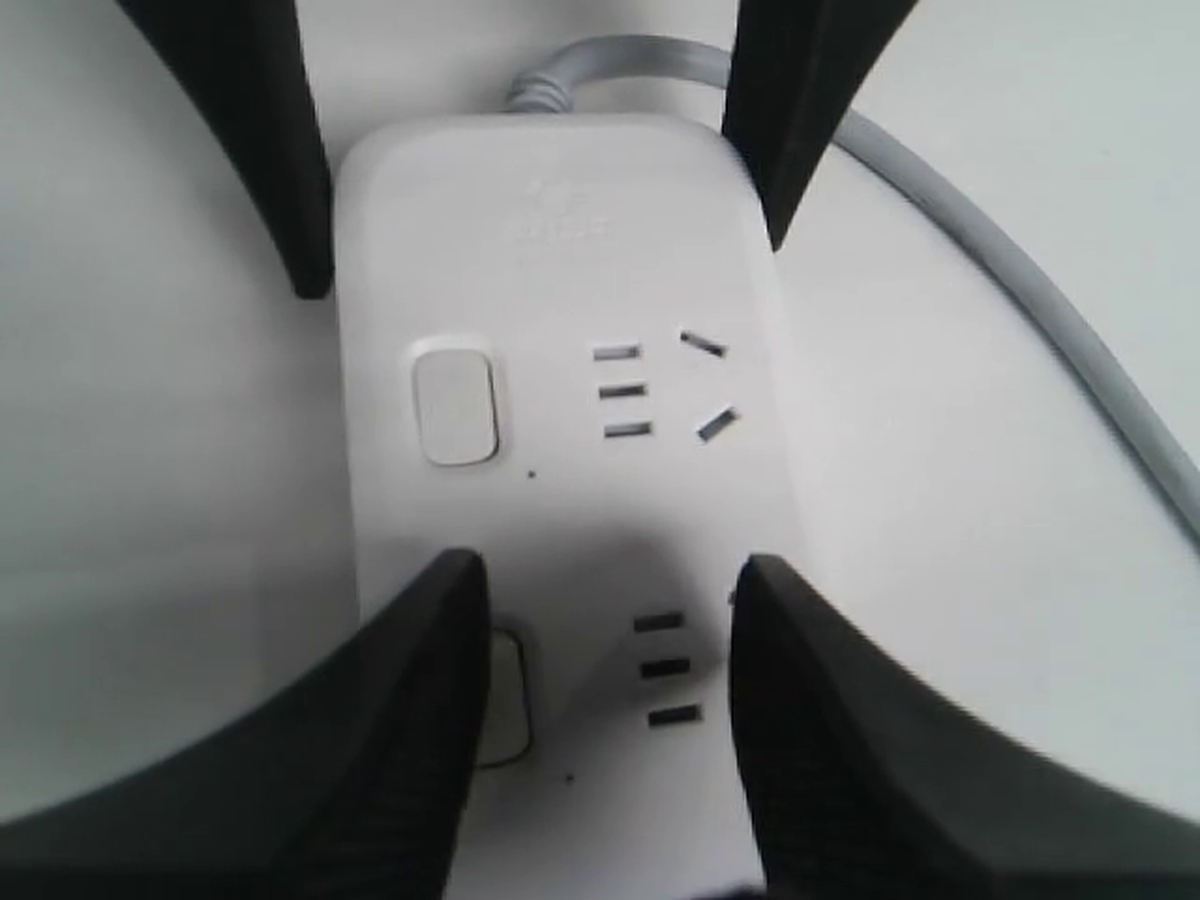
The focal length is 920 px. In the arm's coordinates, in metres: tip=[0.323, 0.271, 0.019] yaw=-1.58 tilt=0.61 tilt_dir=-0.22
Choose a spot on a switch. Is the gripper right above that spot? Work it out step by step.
Switch: at (452, 379)
Where the gripper would land: (597, 667)
Offset right in the image: about -0.021 m
Offset up in the image: about 0.040 m
Image right, in the arm's axes = (cos(yaw), sin(yaw)) = (cos(-1.58), sin(-1.58)) = (-0.009, -1.000)
Image up, in the arm's axes = (-sin(yaw), cos(yaw)) = (1.000, -0.009)
Move = offset right * image right + offset up * image up = -0.021 * (-0.009, -1.000) + 0.040 * (1.000, -0.009) = (0.040, 0.021) m
Goal = tip + move = (0.323, 0.271) + (0.040, 0.021) = (0.363, 0.292) m
Length of the move = sqrt(0.040^2 + 0.021^2) = 0.045 m
Lined up (within 0.02 m)? 0.045 >= 0.02, so no
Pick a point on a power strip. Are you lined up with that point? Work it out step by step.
Power strip: at (559, 310)
Where the gripper would land: (597, 667)
Offset right in the image: about -0.006 m
Offset up in the image: about 0.052 m
Image right, in the arm's axes = (cos(yaw), sin(yaw)) = (cos(-1.58), sin(-1.58)) = (-0.009, -1.000)
Image up, in the arm's axes = (-sin(yaw), cos(yaw)) = (1.000, -0.009)
Move = offset right * image right + offset up * image up = -0.006 * (-0.009, -1.000) + 0.052 * (1.000, -0.009) = (0.052, 0.006) m
Goal = tip + move = (0.323, 0.271) + (0.052, 0.006) = (0.375, 0.277) m
Length of the move = sqrt(0.052^2 + 0.006^2) = 0.052 m
Lined up (within 0.02 m)? 0.052 >= 0.02, so no
